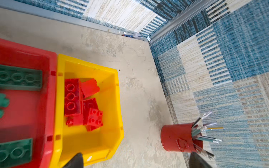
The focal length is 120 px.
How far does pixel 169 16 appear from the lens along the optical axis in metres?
0.51

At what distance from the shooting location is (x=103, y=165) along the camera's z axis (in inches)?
10.73

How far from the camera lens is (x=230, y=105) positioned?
44.0cm

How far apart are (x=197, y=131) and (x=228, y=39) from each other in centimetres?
32.7

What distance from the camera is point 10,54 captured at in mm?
173

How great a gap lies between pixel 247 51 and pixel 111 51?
451 mm

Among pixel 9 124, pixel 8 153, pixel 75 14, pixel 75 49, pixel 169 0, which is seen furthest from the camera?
pixel 169 0

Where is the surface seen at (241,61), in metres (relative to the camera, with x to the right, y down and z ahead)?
(0.367, -0.072, 0.410)

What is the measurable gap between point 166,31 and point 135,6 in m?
0.22

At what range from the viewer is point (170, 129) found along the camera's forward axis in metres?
0.43

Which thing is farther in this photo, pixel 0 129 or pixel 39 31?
pixel 39 31

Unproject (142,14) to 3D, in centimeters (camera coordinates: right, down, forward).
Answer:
(3.0, -23.8, 45.2)

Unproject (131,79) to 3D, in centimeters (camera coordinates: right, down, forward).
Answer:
(-1.2, -1.4, 42.0)

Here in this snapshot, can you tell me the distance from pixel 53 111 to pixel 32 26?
197 millimetres

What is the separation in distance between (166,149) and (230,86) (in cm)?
32.3

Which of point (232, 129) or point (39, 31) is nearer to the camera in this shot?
point (39, 31)

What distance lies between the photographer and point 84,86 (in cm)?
26.1

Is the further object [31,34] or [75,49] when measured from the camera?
[75,49]

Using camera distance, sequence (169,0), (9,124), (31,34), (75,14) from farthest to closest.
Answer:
1. (169,0)
2. (75,14)
3. (31,34)
4. (9,124)

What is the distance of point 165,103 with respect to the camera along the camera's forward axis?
1.737ft

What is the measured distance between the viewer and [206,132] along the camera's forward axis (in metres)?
0.51

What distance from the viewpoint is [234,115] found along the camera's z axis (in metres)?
0.43

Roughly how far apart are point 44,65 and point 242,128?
0.61 metres
